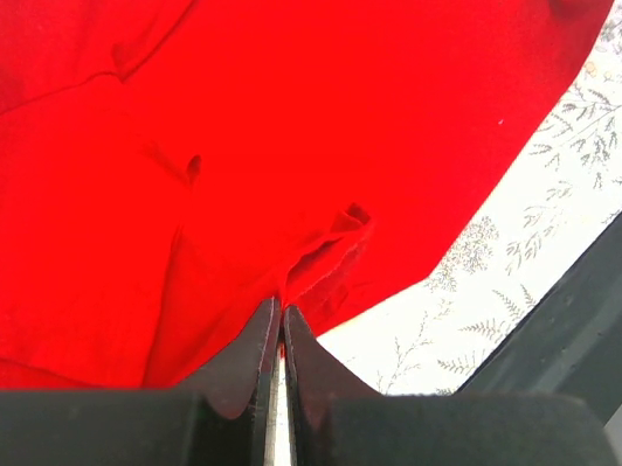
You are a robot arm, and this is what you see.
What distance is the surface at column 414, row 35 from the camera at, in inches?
13.9
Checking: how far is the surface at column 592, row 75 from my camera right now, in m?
0.414
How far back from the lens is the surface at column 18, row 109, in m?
0.255
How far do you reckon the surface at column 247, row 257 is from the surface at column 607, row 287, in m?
0.315
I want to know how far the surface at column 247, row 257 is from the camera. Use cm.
29.6
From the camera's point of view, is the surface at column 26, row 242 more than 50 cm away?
no
